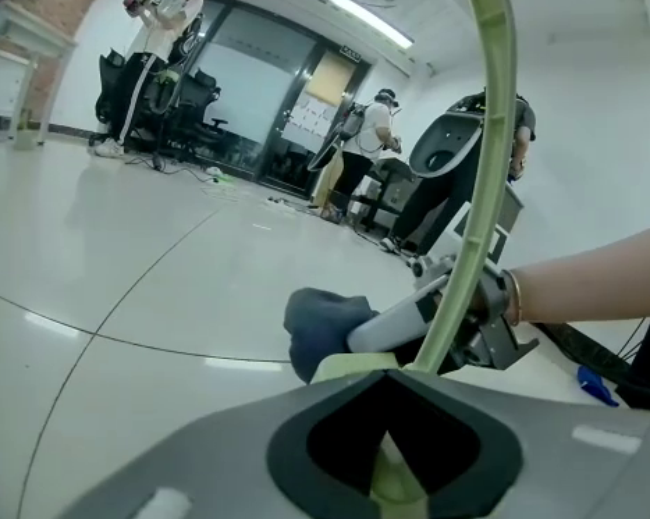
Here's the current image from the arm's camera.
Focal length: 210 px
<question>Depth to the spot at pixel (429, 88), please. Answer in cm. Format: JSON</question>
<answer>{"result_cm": 241.7}</answer>
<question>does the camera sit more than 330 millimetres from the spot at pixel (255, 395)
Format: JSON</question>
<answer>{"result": false}</answer>
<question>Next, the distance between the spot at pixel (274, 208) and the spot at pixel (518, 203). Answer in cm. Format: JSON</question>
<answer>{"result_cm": 169.6}</answer>
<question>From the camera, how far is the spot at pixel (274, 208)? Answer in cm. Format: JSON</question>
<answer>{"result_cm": 141.5}</answer>
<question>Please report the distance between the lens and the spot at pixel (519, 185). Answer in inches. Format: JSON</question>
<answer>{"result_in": 43.5}</answer>
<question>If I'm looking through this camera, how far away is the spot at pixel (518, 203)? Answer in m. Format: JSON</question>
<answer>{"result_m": 1.050}</answer>
